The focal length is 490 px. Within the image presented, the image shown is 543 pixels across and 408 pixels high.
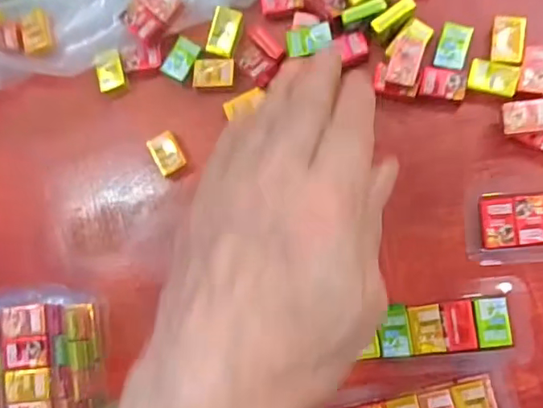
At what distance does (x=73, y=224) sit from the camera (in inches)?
12.84

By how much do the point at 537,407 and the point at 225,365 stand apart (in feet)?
0.630

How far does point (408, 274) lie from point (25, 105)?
0.274m

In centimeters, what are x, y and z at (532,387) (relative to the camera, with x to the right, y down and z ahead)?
(14.1, 9.8, 24.2)

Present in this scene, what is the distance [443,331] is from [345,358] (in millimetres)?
118

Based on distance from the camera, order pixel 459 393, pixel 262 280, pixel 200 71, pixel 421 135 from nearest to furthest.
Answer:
1. pixel 262 280
2. pixel 459 393
3. pixel 421 135
4. pixel 200 71

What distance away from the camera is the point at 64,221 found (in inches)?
12.99

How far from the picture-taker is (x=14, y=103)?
1.165 feet

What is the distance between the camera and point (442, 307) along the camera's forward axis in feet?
0.828

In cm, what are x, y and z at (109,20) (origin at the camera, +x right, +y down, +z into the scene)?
(-9.9, -11.0, 33.0)

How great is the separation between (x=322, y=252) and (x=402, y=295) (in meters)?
0.129

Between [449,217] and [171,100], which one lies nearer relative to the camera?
[449,217]

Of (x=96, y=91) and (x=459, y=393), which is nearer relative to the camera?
(x=459, y=393)

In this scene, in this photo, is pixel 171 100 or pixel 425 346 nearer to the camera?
pixel 425 346

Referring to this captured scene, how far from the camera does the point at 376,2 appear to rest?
0.289m

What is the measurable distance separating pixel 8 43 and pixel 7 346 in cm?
19.2

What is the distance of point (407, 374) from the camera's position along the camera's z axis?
25.6cm

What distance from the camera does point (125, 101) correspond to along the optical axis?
329mm

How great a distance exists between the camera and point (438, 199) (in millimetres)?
277

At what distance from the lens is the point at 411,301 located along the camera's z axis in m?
0.261

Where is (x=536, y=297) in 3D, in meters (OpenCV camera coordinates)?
(0.143, 0.050, 0.248)

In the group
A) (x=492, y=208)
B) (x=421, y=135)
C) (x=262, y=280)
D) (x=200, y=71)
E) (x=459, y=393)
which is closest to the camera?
(x=262, y=280)

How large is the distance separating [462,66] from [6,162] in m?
0.303
